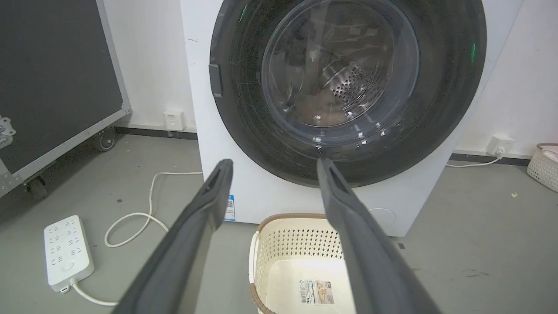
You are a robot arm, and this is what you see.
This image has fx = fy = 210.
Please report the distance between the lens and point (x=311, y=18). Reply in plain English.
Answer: 40.0 cm or so.
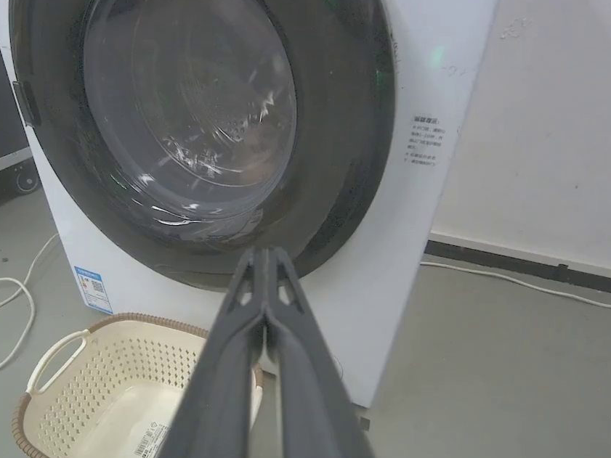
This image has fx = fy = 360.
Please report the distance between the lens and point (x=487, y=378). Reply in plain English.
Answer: 71.0 cm or so.
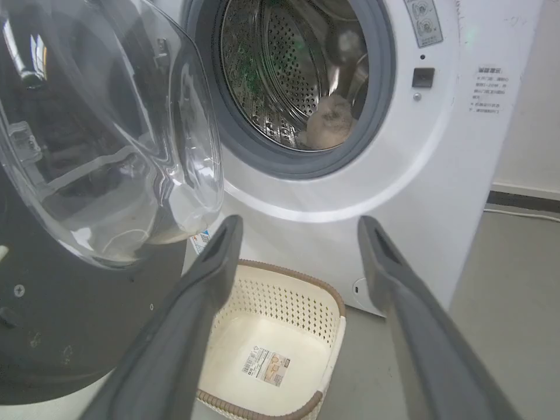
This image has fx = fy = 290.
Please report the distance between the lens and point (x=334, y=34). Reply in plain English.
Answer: 68.9 cm or so.
